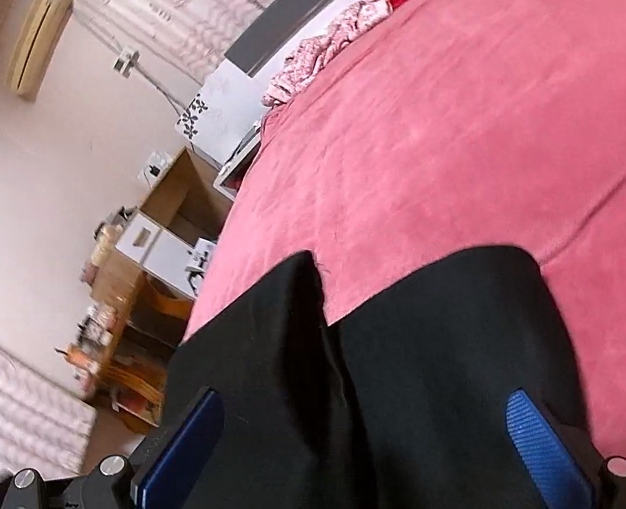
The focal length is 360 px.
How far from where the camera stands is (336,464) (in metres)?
0.149

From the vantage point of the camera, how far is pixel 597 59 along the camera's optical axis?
197 mm

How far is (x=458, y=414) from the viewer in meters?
0.130

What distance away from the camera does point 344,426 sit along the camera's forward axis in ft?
0.540

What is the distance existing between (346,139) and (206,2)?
1590mm

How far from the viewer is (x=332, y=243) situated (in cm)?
35.2

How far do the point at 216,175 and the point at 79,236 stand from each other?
960 millimetres

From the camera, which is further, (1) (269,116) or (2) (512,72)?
(1) (269,116)

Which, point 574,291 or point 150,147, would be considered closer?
point 574,291

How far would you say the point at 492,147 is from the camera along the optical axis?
246mm

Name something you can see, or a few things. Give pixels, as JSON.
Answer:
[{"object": "folded black pants", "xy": [422, 399]}]

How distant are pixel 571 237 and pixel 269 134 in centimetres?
108.5

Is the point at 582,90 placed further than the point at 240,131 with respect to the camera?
No

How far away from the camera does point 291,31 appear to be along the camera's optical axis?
58.56 inches

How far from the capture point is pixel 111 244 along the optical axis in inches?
57.58

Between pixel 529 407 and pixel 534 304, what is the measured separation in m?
0.064

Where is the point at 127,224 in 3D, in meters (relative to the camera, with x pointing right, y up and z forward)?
(-0.901, 0.162, 1.561)

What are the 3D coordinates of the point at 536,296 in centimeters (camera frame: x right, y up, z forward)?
(9.8, -1.7, 13.5)
